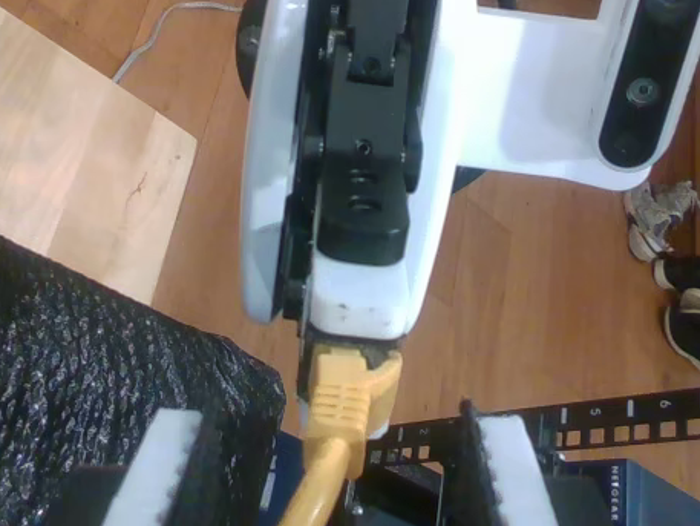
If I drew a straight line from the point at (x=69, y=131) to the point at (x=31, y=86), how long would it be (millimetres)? Roughly 40 millimetres
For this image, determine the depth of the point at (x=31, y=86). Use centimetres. Roughly 66.4 centimetres
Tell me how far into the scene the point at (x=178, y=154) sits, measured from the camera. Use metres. Roughly 0.742 metres
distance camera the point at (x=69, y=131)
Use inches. Roughly 26.6 inches
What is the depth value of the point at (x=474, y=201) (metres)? Roughly 2.712 metres
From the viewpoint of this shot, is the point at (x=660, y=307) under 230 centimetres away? No
